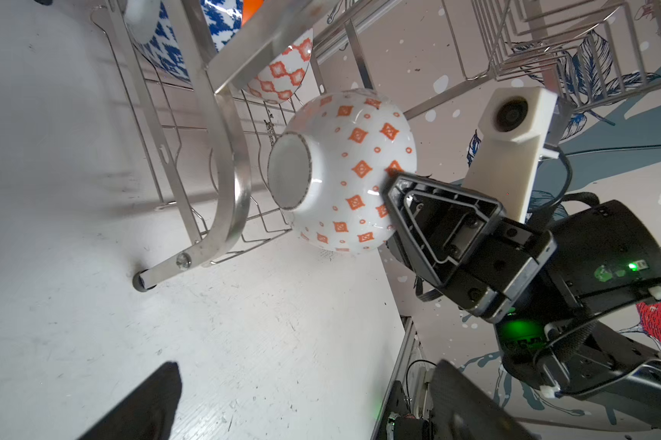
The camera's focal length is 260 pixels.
Question: Determine the lateral and vertical displacement of the end effector required to align it with the dish rack near (234, 187) in the gripper frame. Use inches.
Answer: 1.3 inches to the left and 1.8 inches up.

Question: How far does the hand need to go straight ahead to be even with the dish rack near (234, 187) (inches)?
Answer: About 2.3 inches.

